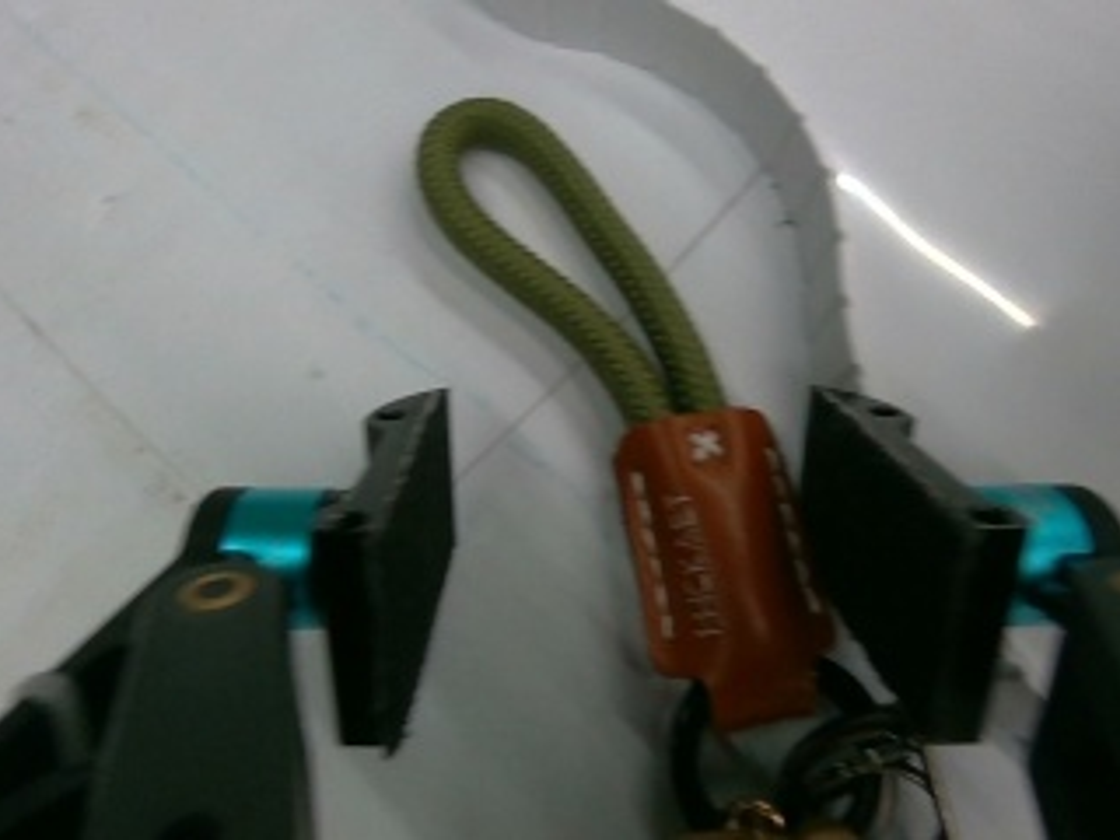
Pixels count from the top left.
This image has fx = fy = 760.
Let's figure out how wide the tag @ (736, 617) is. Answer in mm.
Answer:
It's about 20 millimeters across.
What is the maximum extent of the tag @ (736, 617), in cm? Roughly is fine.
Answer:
My estimate is 4 centimeters.
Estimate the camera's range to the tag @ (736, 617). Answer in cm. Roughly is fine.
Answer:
Somewhere near 9 centimeters.
